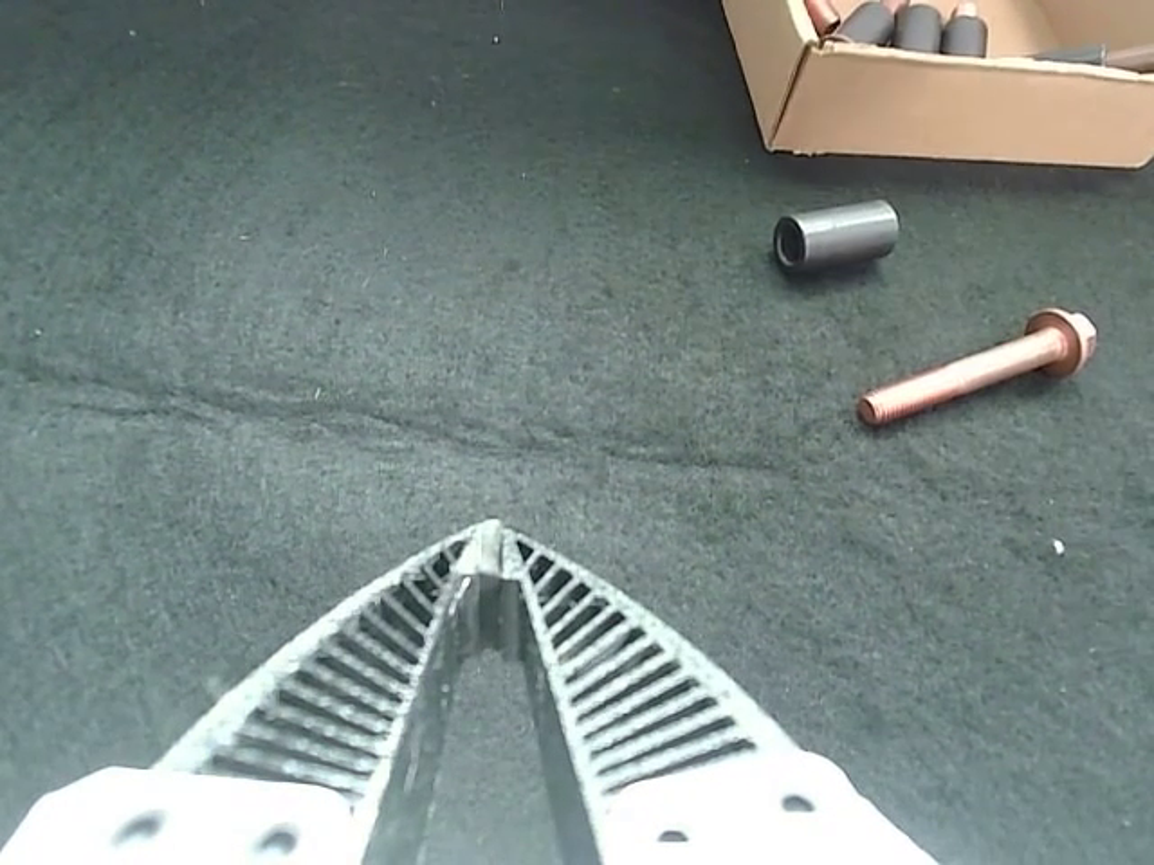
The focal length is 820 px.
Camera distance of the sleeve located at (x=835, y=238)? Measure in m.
0.24 m.
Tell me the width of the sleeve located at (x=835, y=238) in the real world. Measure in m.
0.02 m.
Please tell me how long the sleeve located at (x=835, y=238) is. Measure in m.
0.04 m.
